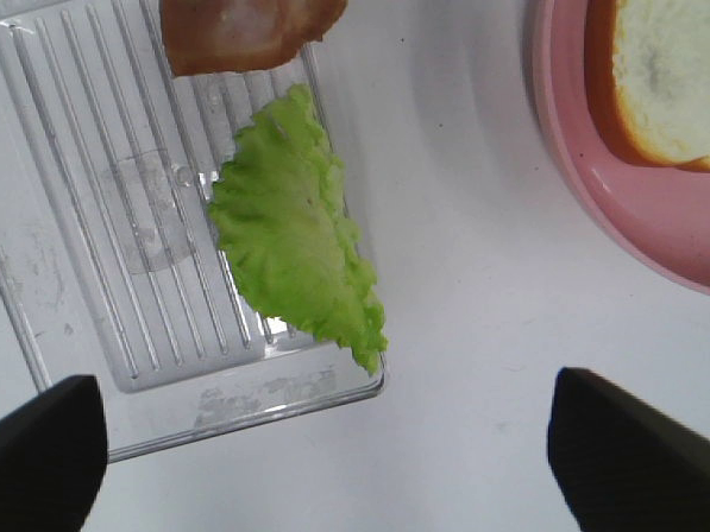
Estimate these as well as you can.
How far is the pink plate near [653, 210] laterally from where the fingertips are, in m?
Probably 0.147 m right.
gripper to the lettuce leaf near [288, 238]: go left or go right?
My answer: left.
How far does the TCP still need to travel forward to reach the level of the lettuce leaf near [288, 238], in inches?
5.6 in more.
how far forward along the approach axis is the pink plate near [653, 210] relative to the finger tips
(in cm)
Something like 15.0 cm.
